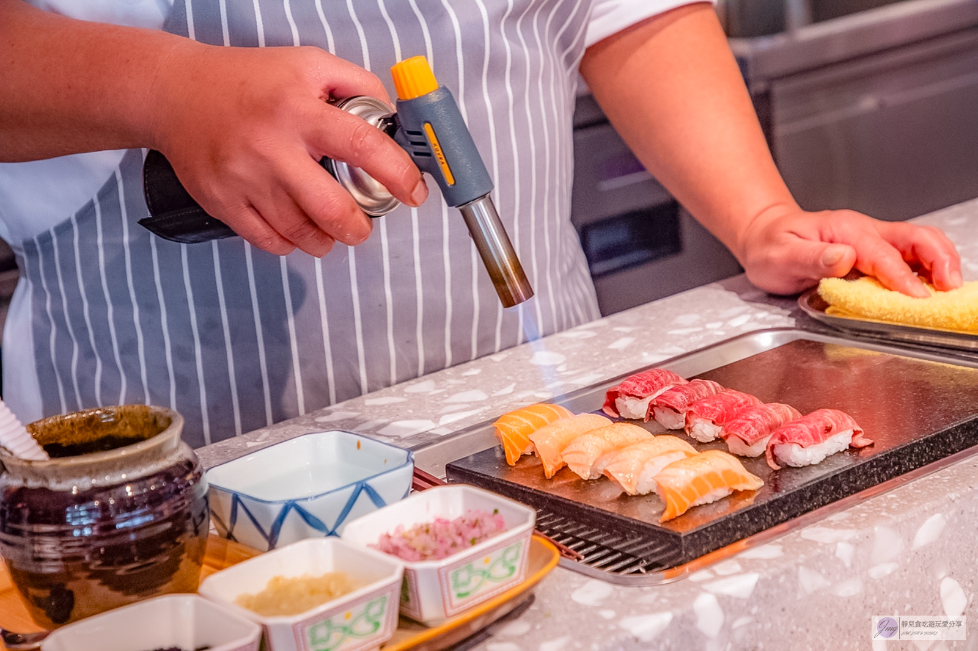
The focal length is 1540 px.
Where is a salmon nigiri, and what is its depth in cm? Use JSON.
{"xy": [702, 481], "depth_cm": 96.0}
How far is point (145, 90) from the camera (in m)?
1.097
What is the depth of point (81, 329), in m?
1.360
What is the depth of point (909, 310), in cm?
127.6
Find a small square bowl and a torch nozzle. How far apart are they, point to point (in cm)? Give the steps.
Small square bowl: at (305, 487), depth ≈ 99.9 cm
Torch nozzle: at (496, 251), depth ≈ 102.5 cm
Difference across the image ≈ 19.7 cm
Depth difference = 102.5 - 99.9 = 2.6 cm
Total distance = sqrt(difference across the image^2 + depth difference^2) = sqrt(19.7^2 + 2.6^2) = 19.9 cm
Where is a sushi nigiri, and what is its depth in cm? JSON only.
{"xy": [814, 439], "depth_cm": 101.3}
